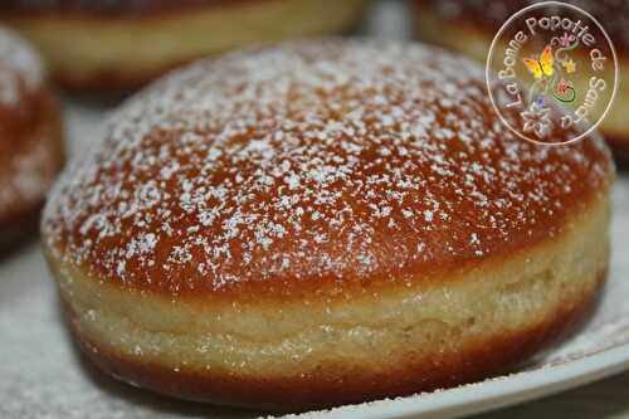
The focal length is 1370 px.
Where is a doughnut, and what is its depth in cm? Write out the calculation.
Position in the image: (323, 230)
Opposite edges: (47, 240), (605, 215)
Apparent size = √((605 - 47)² + (240 - 215)²) = 559 px
Real size ≈ 8.8 cm
Distance = focal length × real size / apparent size = 1370 × 8.8 / 559 = 21.6 cm
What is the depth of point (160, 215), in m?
0.220
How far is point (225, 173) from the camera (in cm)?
22.2
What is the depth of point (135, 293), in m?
0.214
